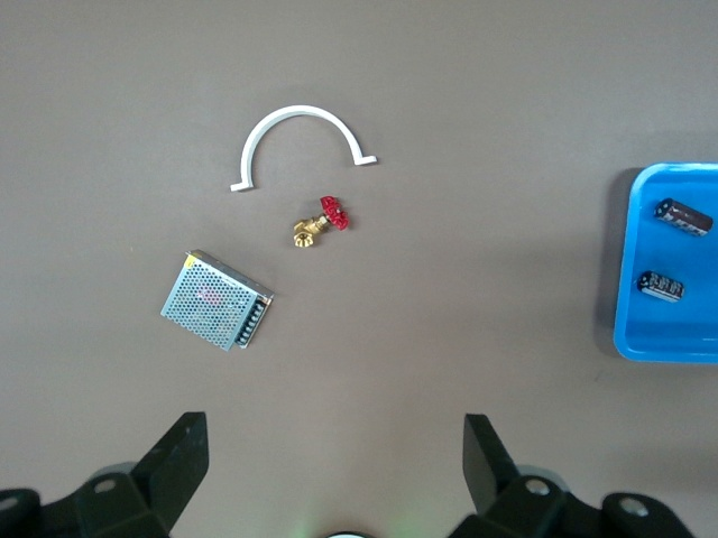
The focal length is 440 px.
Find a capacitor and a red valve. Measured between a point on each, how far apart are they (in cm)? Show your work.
Capacitor: pixel (654, 285), depth ≈ 56.9 cm
Red valve: pixel (338, 218), depth ≈ 56.8 cm
Difference in the image plane ≈ 42.6 cm
Depth difference = 56.9 − 56.8 = 0.1 cm
Distance = √(difference in the image plane² + depth difference²) = √(42.6² + 0.1²) = 42.6 cm
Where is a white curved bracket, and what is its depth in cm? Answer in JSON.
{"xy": [285, 112], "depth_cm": 56.9}
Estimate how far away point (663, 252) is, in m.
0.59
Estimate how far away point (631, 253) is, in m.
0.56
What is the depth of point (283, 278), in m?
0.63
